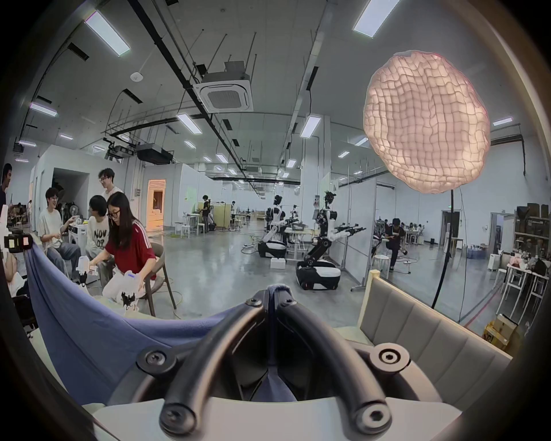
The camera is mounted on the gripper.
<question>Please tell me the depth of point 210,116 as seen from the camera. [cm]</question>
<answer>Looks like 379.1 cm.</answer>
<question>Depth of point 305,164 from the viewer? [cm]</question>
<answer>Around 580.3 cm.</answer>
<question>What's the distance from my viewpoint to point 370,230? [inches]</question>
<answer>About 88.5 in from the camera.</answer>
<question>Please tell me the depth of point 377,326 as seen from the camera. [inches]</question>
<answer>Maybe 25.7 in.</answer>
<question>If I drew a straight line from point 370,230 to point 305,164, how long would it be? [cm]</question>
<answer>It's about 424.1 cm.</answer>
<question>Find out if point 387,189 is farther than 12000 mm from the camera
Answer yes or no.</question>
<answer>No</answer>
